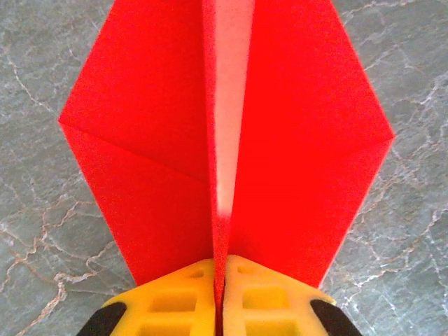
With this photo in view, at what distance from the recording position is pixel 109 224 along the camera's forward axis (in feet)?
0.309

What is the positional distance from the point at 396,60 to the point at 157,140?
0.088 meters

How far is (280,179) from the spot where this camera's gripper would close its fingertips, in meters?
0.037

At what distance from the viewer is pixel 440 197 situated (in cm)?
10.0

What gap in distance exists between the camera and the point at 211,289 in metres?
0.069

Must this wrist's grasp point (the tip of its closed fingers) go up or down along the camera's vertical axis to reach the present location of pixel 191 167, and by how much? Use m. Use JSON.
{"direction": "up", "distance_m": 0.035}

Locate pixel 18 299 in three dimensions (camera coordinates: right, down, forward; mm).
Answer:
(-70, 46, 95)

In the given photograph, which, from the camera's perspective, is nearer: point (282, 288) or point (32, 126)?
point (282, 288)

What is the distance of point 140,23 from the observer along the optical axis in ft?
0.285

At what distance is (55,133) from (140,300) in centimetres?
6.3

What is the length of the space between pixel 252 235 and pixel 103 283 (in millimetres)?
55

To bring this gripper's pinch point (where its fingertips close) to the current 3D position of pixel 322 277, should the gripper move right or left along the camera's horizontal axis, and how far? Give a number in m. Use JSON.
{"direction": "right", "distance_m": 0.036}

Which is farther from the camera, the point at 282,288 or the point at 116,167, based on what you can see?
the point at 116,167

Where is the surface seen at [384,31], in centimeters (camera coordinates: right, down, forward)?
(5.7, -4.8, 9.6)

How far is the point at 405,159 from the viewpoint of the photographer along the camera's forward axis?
9.8cm

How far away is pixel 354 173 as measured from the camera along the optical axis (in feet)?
0.318

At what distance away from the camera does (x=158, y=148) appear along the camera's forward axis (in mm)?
91

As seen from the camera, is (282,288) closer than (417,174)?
Yes

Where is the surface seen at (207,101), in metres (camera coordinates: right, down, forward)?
(-0.004, -0.022, 0.090)

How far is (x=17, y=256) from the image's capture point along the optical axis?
3.71 inches

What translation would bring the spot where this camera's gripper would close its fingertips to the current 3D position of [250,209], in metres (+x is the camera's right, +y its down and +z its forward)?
(0.009, -0.021, 0.001)

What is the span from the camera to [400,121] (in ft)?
0.320

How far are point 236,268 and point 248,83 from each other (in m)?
0.058

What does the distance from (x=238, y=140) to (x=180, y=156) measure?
2.0 centimetres
